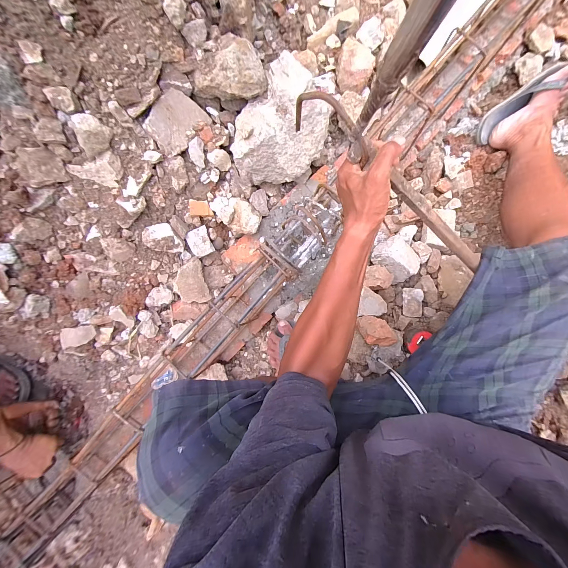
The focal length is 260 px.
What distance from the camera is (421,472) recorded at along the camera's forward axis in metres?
0.205

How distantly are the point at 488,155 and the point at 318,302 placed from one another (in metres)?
0.685

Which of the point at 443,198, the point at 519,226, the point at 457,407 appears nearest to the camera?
the point at 457,407

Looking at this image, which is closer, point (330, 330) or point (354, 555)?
point (354, 555)

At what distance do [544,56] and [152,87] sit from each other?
0.990 meters

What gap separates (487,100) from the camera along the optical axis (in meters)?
0.737

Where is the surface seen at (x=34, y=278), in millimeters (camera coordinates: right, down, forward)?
(-582, -13, 598)

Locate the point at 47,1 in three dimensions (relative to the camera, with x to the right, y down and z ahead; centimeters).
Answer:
(-44.6, -53.3, 48.3)

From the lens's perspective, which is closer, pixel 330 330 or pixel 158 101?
pixel 330 330

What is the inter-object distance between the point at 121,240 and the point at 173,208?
0.502ft

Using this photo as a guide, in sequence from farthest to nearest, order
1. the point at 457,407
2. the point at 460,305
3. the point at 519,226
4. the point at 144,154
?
the point at 144,154 > the point at 519,226 > the point at 460,305 > the point at 457,407

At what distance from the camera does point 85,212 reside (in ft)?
2.057

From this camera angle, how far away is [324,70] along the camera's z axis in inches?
26.36

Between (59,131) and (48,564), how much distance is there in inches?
43.55

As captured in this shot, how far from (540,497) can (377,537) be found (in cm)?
11.4

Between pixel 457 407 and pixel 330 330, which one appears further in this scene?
pixel 457 407

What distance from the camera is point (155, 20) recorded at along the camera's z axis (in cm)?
51.0

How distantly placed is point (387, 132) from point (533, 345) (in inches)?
23.60

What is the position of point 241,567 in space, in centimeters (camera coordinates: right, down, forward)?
(-2.4, 16.1, 14.6)

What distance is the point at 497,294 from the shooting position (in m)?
0.454

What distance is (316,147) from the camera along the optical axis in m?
0.654

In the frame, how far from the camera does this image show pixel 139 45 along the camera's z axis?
51.7 centimetres

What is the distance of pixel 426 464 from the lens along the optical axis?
0.689ft
